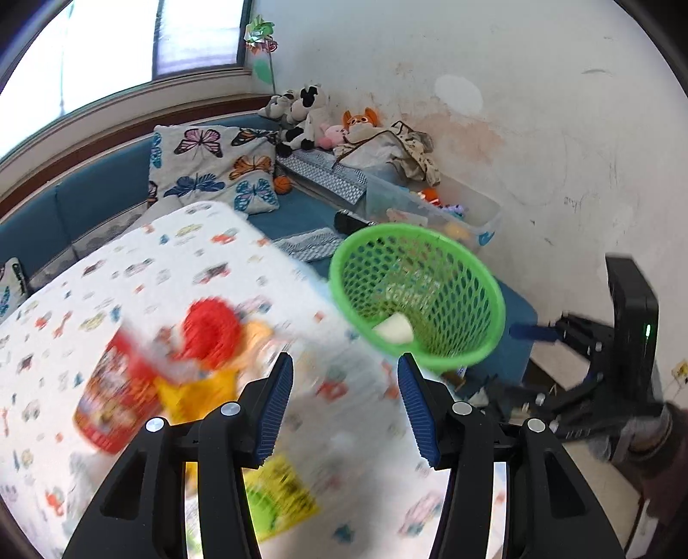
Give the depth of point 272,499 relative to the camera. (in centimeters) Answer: 13.1
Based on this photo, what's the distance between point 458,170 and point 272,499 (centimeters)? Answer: 103.7
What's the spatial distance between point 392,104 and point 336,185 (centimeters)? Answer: 43.7
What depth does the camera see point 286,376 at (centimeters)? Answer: 10.3
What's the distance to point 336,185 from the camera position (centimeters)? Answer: 99.9
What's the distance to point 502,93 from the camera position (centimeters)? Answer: 56.6
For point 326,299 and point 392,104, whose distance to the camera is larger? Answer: point 392,104
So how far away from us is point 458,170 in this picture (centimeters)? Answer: 84.0
